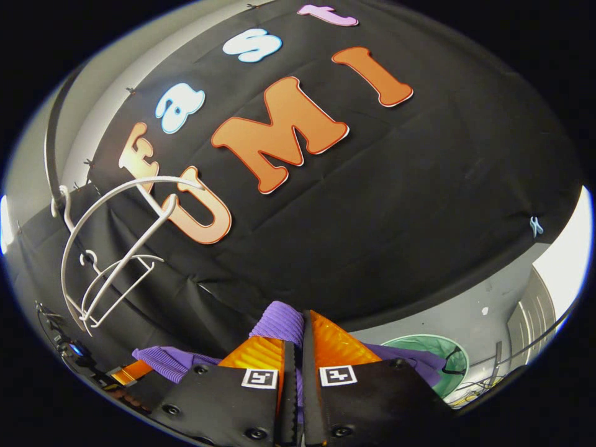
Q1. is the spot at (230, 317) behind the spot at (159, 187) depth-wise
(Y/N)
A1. Y

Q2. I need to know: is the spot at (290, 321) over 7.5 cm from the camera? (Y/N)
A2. Y

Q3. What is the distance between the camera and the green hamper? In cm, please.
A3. About 41.7 cm

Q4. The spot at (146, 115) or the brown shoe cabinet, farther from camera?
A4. The camera can't see the brown shoe cabinet from here.

